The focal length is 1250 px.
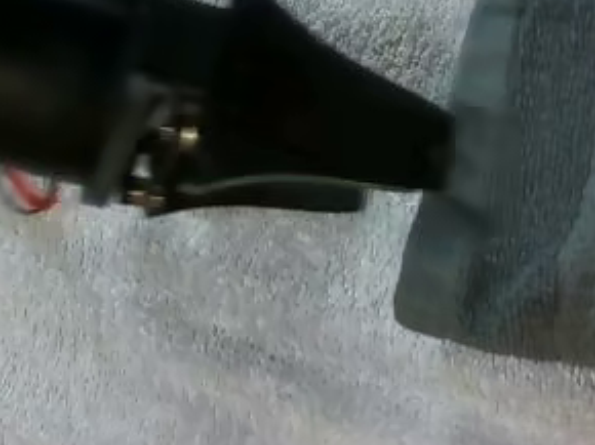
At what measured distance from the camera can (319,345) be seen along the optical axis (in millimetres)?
418

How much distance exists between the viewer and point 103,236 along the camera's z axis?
463mm

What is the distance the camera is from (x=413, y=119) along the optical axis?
0.337 metres

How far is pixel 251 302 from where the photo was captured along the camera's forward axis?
43.2 cm

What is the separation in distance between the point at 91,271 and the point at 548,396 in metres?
0.176

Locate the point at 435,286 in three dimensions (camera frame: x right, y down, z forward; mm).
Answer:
(43, 20, 387)

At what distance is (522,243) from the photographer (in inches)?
14.55

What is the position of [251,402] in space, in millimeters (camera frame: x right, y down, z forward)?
(-16, 62, 424)

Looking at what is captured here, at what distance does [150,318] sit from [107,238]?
0.122ft

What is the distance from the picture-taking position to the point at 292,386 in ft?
1.375

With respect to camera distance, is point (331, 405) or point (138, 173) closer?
point (138, 173)

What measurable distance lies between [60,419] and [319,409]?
0.102m

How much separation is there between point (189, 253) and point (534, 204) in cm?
13.3

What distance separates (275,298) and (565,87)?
12.1 centimetres

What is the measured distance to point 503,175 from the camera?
37.9 centimetres

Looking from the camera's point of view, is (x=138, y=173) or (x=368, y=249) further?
(x=368, y=249)

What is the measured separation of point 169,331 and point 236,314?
0.089 ft

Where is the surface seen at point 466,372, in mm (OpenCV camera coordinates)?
(53, 47, 394)

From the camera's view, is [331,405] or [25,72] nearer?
[25,72]

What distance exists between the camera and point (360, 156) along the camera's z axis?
33.0cm

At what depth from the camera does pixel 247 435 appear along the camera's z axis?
423mm
